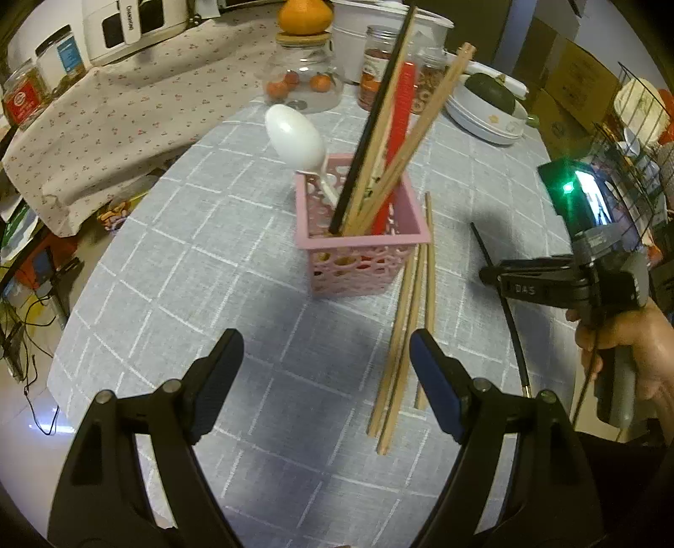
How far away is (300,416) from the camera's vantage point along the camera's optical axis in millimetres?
182

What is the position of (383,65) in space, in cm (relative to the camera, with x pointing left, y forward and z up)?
(-8.3, 28.5, 29.0)

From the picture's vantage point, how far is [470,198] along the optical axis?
29.0 centimetres

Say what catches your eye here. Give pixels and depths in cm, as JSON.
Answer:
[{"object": "basket", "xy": [362, 249], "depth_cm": 15.1}, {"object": "spoon", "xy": [294, 139], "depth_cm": 14.0}]

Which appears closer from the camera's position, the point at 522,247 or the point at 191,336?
the point at 191,336

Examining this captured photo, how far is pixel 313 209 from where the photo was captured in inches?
7.55

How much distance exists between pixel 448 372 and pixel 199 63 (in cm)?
62.5

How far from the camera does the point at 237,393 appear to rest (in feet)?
0.613

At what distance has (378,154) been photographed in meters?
0.162

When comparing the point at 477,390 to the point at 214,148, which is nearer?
the point at 477,390

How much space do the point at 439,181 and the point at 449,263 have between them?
0.119m

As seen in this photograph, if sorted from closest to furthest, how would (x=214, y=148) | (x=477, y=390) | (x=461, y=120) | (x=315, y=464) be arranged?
1. (x=477, y=390)
2. (x=315, y=464)
3. (x=214, y=148)
4. (x=461, y=120)

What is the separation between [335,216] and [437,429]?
0.654 feet

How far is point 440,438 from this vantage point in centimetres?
17.2

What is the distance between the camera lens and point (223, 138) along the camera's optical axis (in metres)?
0.323

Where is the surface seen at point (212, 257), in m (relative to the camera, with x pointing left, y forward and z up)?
(0.111, 0.239, 0.009)

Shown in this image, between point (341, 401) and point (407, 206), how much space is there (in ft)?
0.512

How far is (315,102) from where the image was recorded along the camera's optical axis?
34.6cm
